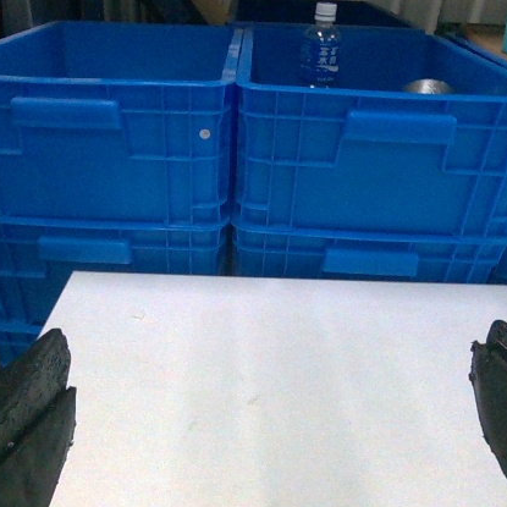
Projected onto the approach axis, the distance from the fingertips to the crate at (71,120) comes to 15.3 in.
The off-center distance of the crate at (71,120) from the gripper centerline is 6.3 in to the left.
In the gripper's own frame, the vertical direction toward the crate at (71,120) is down.
